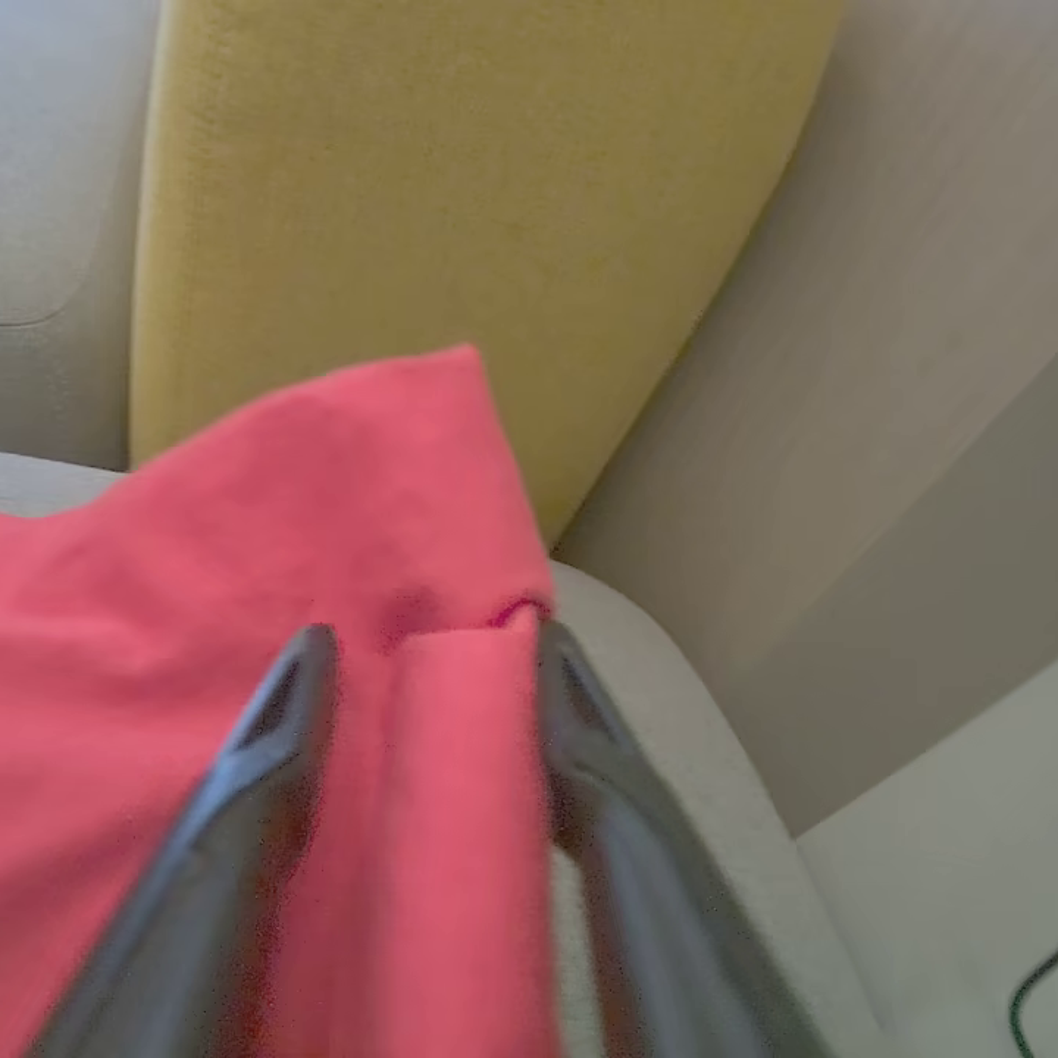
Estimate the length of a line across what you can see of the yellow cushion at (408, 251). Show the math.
Actual span ≈ 30.8 cm
Endpoints: (139, 235), (726, 271)
Span in pixels = √((726 − 139)² + (271 − 235)²) = 588 px
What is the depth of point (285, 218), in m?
0.33
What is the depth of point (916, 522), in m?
0.32
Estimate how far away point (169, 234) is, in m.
0.36
